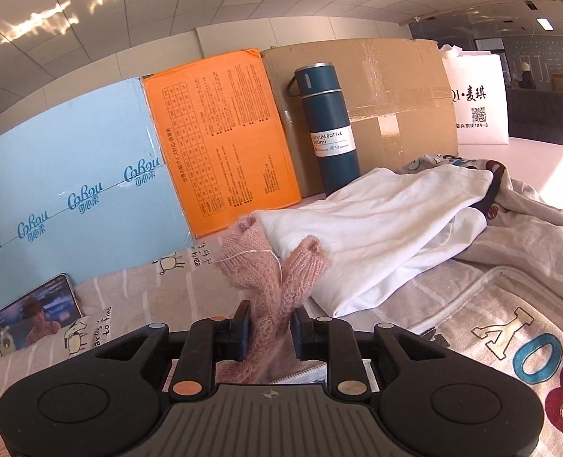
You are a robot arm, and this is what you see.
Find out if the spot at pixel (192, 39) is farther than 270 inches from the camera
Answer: no
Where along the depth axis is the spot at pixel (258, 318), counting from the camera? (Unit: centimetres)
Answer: 12.1 centimetres or so.
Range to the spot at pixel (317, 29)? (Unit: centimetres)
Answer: The depth is 382.3 centimetres.
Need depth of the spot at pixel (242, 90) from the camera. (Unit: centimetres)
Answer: 41.0 centimetres or so.
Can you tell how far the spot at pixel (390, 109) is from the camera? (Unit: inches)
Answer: Around 19.1 inches.
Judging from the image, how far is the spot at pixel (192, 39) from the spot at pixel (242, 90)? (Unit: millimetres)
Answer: Straight line: 3979 millimetres.
